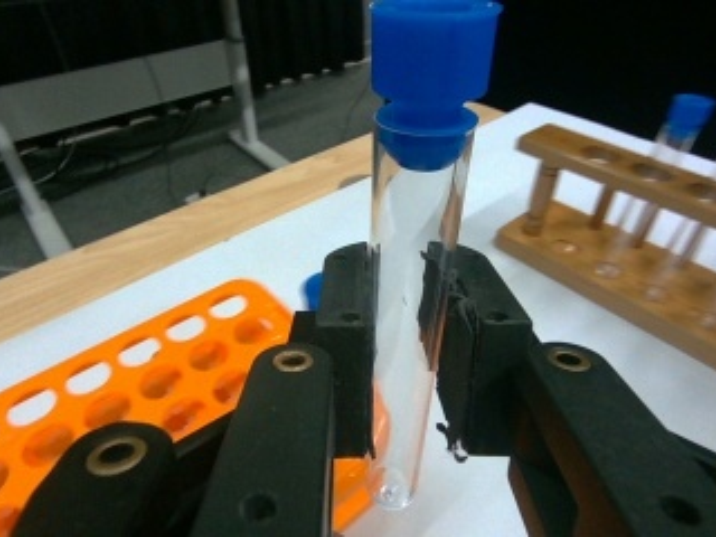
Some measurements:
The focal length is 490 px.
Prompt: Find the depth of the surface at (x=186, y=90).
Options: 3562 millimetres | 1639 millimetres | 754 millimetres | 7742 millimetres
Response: 1639 millimetres

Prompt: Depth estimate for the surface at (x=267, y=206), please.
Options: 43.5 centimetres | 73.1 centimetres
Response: 43.5 centimetres

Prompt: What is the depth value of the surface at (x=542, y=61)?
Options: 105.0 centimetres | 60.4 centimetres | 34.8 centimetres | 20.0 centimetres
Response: 105.0 centimetres

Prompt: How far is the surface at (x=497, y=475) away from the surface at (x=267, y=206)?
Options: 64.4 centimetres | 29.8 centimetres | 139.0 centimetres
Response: 29.8 centimetres

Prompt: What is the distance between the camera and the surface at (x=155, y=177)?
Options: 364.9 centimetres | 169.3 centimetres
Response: 169.3 centimetres

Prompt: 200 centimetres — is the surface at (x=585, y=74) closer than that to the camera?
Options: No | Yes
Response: Yes

